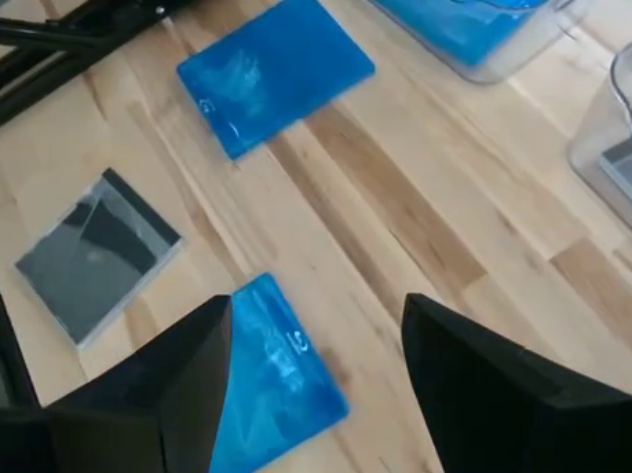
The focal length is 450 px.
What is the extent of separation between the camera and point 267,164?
0.445m

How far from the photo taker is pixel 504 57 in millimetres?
450

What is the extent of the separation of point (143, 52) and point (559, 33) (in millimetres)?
443

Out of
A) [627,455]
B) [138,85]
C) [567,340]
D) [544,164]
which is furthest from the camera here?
[138,85]

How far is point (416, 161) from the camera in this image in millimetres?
427

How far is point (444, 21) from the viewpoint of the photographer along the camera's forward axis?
444mm

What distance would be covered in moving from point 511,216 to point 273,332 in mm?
229

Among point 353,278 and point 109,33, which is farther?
point 109,33

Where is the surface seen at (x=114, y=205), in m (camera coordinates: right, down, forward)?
(-0.209, -0.032, 0.446)

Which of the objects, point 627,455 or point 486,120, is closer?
point 627,455

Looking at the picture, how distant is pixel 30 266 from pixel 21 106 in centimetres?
20.9

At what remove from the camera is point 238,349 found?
386mm

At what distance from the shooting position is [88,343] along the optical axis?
40.7cm

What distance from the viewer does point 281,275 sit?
1.338 ft

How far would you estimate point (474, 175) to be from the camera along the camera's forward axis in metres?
0.416

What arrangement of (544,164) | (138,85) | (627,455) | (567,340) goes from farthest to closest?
(138,85)
(544,164)
(567,340)
(627,455)

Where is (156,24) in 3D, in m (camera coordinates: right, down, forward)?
(-0.194, -0.258, 0.523)

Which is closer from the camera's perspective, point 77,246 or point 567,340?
point 567,340

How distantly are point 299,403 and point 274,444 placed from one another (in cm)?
3.8

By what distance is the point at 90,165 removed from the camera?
18.56 inches

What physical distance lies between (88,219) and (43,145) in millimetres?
127

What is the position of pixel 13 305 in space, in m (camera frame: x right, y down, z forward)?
(-0.312, 0.072, 0.429)

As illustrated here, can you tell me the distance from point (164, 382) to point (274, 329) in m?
0.333
